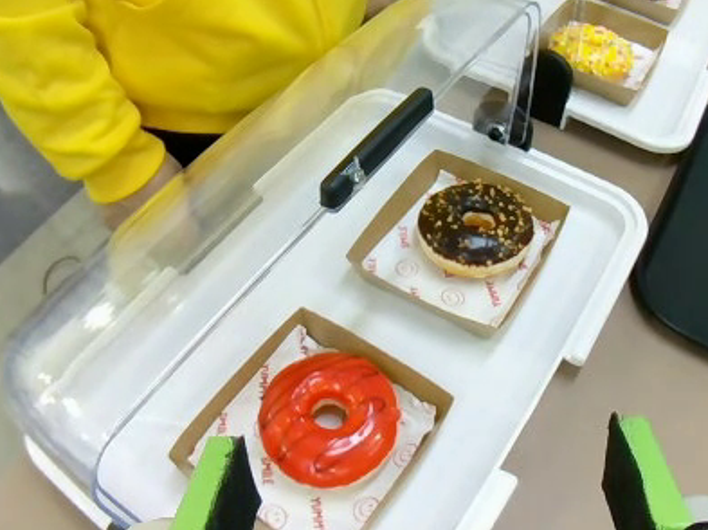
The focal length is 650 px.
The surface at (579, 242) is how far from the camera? 20.7 inches.
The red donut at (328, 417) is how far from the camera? 16.5 inches.
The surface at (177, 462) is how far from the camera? 15.8 inches.
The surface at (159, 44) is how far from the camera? 20.8 inches.
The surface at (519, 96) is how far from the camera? 20.6 inches.
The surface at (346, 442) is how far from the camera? 15.4 inches.
